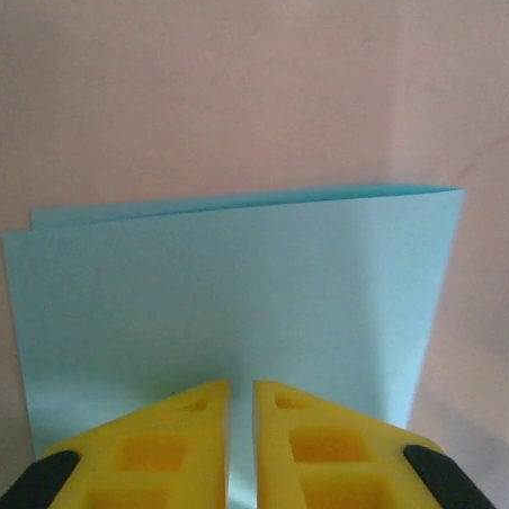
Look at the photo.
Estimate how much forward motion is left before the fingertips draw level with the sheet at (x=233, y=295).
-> 0.006 m
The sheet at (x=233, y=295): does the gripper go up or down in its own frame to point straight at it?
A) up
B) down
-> A
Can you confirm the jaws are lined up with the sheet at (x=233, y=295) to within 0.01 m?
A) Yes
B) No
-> B
